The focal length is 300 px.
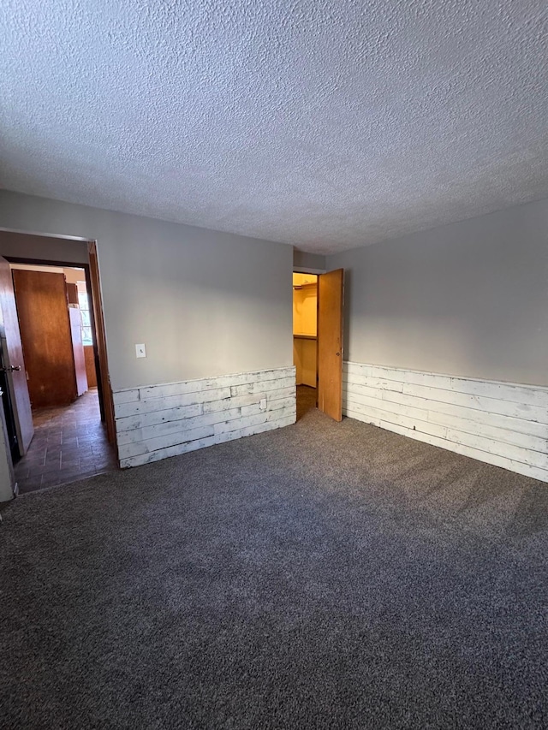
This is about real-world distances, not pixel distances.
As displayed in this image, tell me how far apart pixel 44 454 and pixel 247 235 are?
130 inches

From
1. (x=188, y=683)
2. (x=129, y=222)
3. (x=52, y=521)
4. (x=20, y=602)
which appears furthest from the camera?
(x=129, y=222)

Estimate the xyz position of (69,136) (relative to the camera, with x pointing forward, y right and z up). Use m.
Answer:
(1.58, -1.08, 1.21)

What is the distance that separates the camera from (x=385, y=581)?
1615 millimetres

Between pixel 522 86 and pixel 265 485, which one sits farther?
pixel 265 485

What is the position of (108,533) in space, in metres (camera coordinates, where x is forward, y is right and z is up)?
(2.01, -1.12, -1.14)

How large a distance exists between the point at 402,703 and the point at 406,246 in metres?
3.74

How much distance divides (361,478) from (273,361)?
5.81ft

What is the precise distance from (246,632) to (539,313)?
10.4 ft

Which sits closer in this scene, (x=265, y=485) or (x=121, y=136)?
(x=121, y=136)

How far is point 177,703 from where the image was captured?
1093mm

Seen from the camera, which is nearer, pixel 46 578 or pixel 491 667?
pixel 491 667

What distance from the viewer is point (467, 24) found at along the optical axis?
3.23 ft

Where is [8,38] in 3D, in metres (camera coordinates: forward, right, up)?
(1.03, -0.91, 1.13)

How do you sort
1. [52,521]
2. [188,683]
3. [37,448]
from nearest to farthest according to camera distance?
[188,683], [52,521], [37,448]

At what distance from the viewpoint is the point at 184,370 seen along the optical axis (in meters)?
3.17

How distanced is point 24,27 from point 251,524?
259 centimetres

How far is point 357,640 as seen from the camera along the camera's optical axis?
1.31 metres

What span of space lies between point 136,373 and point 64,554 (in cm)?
152

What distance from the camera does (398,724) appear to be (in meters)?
1.03

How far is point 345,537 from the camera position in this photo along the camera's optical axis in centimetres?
195

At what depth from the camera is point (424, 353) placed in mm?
3461

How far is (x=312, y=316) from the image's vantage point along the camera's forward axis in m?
6.34
